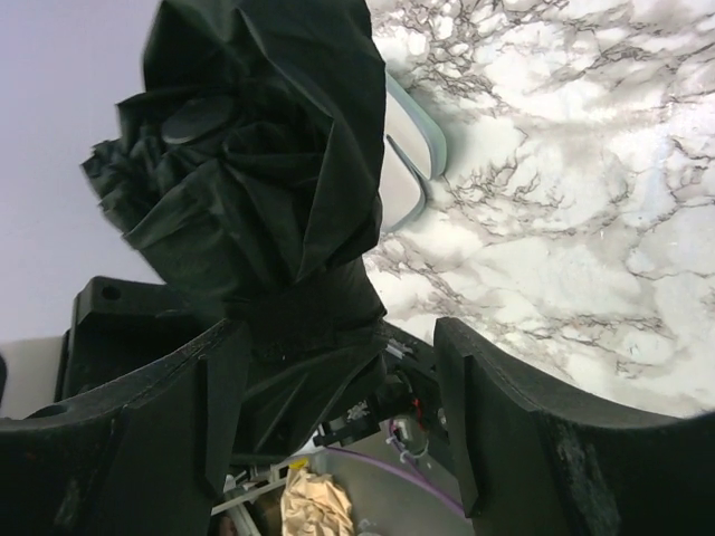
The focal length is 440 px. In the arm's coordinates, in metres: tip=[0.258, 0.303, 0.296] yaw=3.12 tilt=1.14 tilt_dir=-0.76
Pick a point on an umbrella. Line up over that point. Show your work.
Umbrella: at (237, 178)
Spot straight below the gripper: (701, 249)
Offset right in the image ≈ 0.007 m (as if seen from straight overhead; perspective puts the point's pixel left of the landing spot)
Offset up in the image ≈ 0.050 m
Image right, in the arm's axes = (cos(yaw), sin(yaw)) = (cos(3.12), sin(3.12)) = (-1.000, 0.022)
Image up, in the arm's axes = (-sin(yaw), cos(yaw)) = (-0.022, -1.000)
Move = offset right * image right + offset up * image up = 0.007 * (-1.000, 0.022) + 0.050 * (-0.022, -1.000) = (-0.008, -0.050) m
Goal = tip + move = (0.258, 0.303) + (-0.008, -0.050) = (0.250, 0.253) m
Distance to move = sqrt((-0.008)^2 + (-0.050)^2) = 0.051 m
Lined up to begin with (within 0.02 m)? 0.051 >= 0.02, so no
